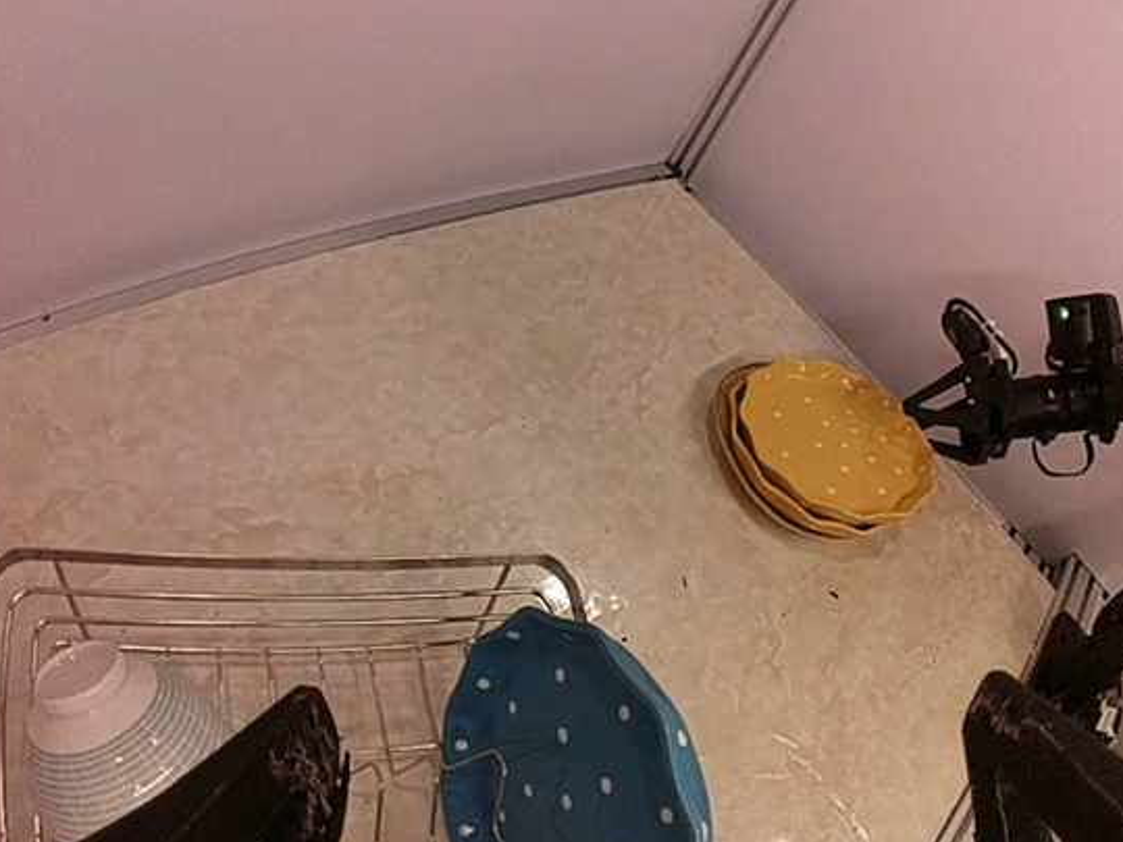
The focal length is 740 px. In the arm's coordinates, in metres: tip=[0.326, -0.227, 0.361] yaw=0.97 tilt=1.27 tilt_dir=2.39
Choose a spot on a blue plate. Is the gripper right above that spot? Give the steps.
Blue plate: pixel (570, 764)
Spot straight below the gripper: below the image
Error right in the image ≈ 0.068 m
Error up in the image ≈ 0.054 m
Image right, in the arm's axes = (cos(yaw), sin(yaw)) = (cos(0.97), sin(0.97)) = (0.565, 0.825)
Image up, in the arm's axes = (-sin(yaw), cos(yaw)) = (-0.825, 0.565)
Move = error right · image right + error up · image up = 0.068 · (0.565, 0.825) + 0.054 · (-0.825, 0.565) = (-0.006, 0.087) m
New position = tip + move = (0.326, -0.227) + (-0.006, 0.087) = (0.320, -0.140) m
Distance to move = √((-0.006)² + 0.087²) = 0.087 m
Lined up (within 0.02 m)? 0.087 ≥ 0.02, so no
